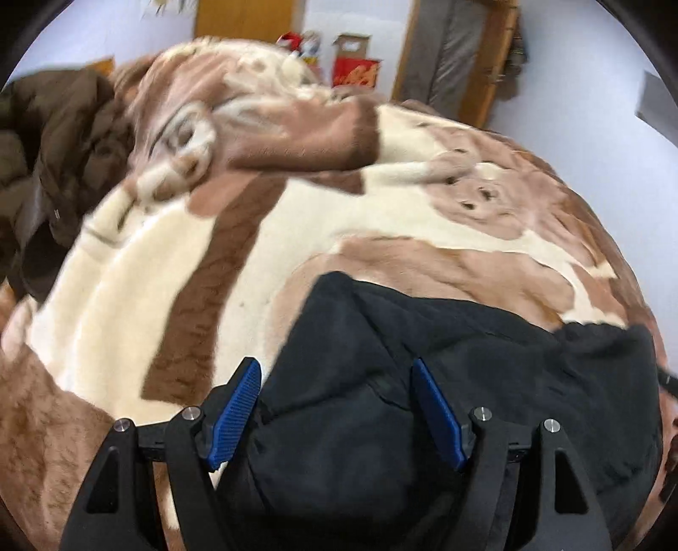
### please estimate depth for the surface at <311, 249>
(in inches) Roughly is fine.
11 inches.

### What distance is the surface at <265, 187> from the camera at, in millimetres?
349 millimetres.

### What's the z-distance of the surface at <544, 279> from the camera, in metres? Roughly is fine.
0.31 metres.

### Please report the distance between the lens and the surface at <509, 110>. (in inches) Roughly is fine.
59 inches.

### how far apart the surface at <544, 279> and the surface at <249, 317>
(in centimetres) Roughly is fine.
41 centimetres.

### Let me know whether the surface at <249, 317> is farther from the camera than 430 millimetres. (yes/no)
No.

